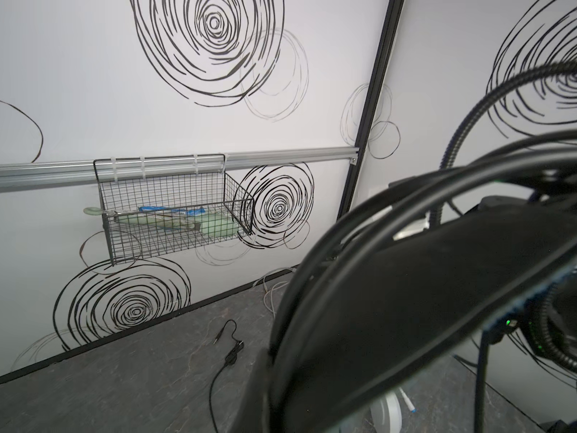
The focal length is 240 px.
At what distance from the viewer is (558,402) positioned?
0.582 metres

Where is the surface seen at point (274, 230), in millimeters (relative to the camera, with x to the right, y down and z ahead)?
(-53, 45, 841)

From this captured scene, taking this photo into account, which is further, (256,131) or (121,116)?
(256,131)

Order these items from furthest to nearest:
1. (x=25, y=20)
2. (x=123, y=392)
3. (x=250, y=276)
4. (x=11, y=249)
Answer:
(x=250, y=276), (x=123, y=392), (x=11, y=249), (x=25, y=20)

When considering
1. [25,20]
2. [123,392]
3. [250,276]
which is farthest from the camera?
[250,276]

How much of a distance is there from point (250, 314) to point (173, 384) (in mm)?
252

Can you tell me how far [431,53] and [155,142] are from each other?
75.2cm

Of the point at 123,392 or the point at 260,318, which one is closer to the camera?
the point at 123,392

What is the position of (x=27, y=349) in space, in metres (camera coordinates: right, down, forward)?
(-0.604, 0.285, 0.523)

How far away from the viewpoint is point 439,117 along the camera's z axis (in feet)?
2.281

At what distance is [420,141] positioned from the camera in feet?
2.438

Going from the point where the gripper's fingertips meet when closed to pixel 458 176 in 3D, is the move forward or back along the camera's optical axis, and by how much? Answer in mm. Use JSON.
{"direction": "back", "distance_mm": 26}

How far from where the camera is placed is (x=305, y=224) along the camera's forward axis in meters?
0.925

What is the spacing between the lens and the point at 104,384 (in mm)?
505

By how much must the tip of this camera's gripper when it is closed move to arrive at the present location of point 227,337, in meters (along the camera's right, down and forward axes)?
(-0.163, 0.256, 0.552)

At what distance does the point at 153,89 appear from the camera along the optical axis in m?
0.471

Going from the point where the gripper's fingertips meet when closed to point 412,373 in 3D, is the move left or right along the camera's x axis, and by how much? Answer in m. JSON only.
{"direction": "right", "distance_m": 0.031}

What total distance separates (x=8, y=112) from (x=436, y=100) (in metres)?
0.934

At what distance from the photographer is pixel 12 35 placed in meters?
0.344

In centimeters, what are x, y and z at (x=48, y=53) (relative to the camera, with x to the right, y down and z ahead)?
(-38.5, -24.4, 37.1)

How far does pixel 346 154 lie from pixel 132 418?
0.877 meters

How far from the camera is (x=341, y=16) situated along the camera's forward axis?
0.646m

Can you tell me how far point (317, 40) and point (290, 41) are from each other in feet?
0.278

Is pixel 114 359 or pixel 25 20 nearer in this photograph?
pixel 25 20

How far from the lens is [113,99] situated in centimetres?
44.2

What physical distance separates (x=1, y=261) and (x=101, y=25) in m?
0.458

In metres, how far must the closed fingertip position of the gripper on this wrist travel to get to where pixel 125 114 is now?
0.542
